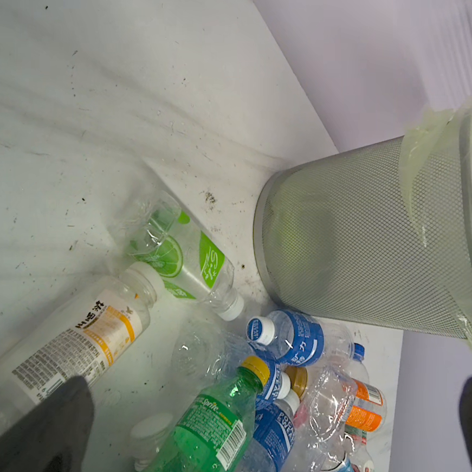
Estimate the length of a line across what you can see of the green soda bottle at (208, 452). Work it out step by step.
Real size ~ 5.8 cm
Edges: (174, 428), (232, 470)
Apparent size = sqrt((232 - 174)**2 + (470 - 428)**2) = 72 px
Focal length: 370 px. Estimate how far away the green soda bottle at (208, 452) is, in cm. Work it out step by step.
Distance = focal length * real size / apparent size = 370 * 5.8 / 72 = 29.8 cm
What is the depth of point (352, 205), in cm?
42.4
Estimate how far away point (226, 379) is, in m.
0.349
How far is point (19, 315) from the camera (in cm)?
28.3
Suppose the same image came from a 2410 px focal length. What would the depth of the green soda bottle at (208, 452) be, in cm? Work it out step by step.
Distance = focal length * real size / apparent size = 2410 * 5.8 / 72 = 194.1 cm
